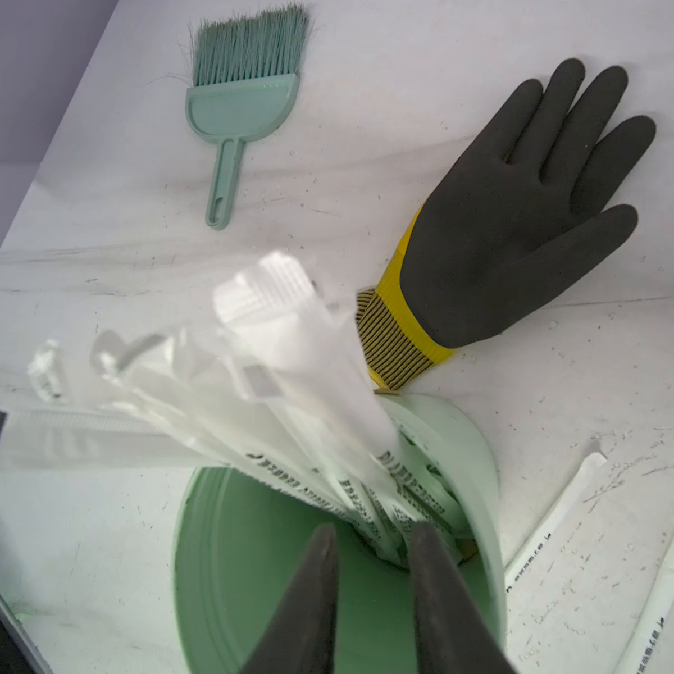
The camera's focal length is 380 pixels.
[request] Would packing the glove away shrink the tally of items right of the gripper in the camera's view?
[reply] yes
[request] In the camera image, which side of the glove, left or right, is the one farther from the gripper?
[reply] right
